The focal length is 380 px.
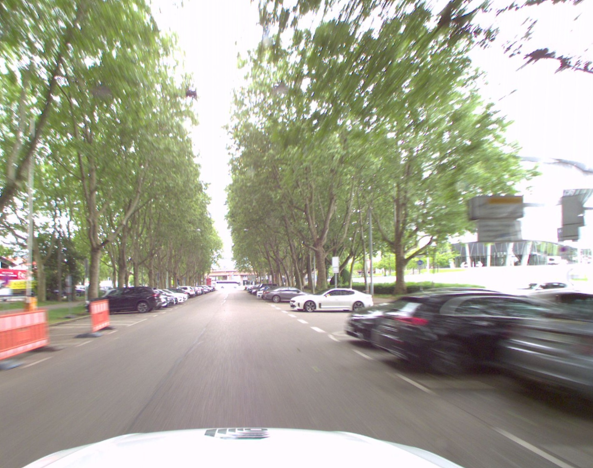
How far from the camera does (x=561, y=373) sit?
16.4ft

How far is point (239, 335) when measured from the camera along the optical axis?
11.1 metres

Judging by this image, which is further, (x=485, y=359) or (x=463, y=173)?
(x=463, y=173)

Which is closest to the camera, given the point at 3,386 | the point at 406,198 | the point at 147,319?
the point at 3,386

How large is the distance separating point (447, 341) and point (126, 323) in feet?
42.7

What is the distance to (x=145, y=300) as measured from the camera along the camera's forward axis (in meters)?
22.0

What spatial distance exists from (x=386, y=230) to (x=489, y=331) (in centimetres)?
4069

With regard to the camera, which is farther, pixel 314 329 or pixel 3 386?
pixel 314 329

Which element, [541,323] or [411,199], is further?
[411,199]

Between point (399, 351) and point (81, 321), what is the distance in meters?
17.2

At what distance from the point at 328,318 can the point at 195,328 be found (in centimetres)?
694

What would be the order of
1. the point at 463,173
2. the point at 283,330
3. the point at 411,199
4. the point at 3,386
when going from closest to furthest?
the point at 3,386, the point at 463,173, the point at 283,330, the point at 411,199

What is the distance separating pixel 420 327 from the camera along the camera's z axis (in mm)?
6814

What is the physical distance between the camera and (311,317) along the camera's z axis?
18011 mm

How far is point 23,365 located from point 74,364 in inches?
42.8

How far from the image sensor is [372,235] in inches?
1851

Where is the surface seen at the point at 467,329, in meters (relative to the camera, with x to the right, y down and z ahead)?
(2.78, 1.61, 6.88)

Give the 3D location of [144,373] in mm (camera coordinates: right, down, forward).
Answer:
(-2674, 2391, 6167)

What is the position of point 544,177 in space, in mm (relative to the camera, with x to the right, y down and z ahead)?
(17831, -3841, 32933)

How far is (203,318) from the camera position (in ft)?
56.4

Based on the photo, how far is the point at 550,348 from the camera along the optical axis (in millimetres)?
5305

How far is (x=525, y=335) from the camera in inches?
228

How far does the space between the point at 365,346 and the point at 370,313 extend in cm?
82
